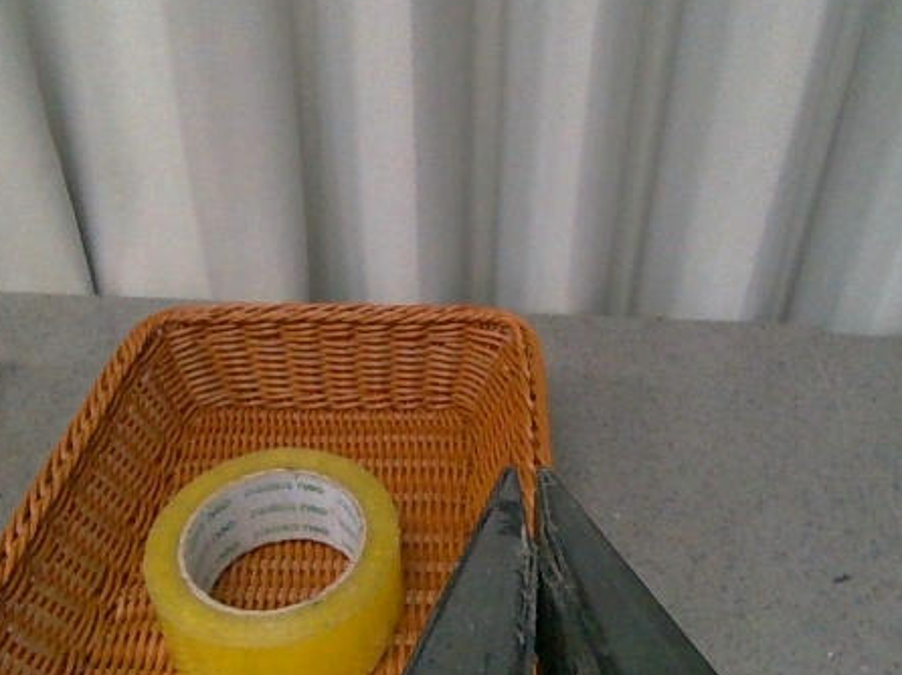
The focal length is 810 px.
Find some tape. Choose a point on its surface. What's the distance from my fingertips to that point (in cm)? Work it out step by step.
Where the fingertips would meet: at (503, 487), depth ≈ 10.0 cm
Tape: at (257, 661), depth ≈ 31.5 cm
Ahead = object depth - fingertip depth = 31.5 - 10.0 = 21.5 cm
Right of the fingertips ≈ -8.0 cm
Down from the fingertips ≈ 11.7 cm
Distance = √(ahead² + right² + down²) = √(21.5² + (-8.0)² + 11.7²) = 25.8 cm
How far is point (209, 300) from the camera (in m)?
0.632
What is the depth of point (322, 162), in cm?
59.4
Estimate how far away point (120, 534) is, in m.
0.408
